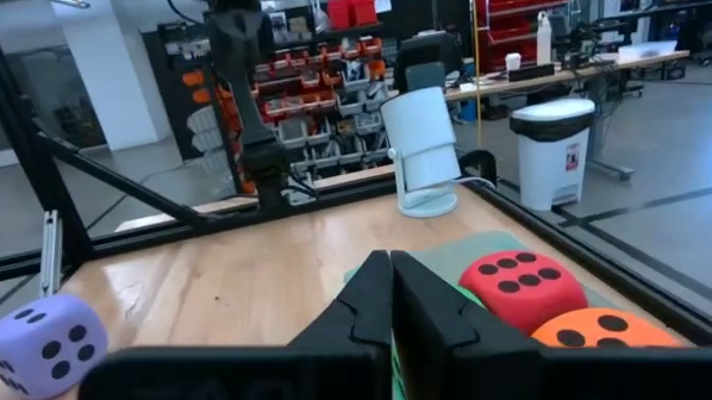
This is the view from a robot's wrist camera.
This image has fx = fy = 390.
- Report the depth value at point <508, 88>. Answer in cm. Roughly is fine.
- Roughly 224 cm
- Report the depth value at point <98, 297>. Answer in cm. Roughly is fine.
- Roughly 57 cm
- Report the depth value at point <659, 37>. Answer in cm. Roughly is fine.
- Roughly 454 cm
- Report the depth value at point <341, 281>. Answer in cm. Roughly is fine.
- Roughly 51 cm
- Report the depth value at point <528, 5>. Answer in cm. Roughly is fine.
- Roughly 350 cm
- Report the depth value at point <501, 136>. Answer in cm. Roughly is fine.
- Roughly 329 cm
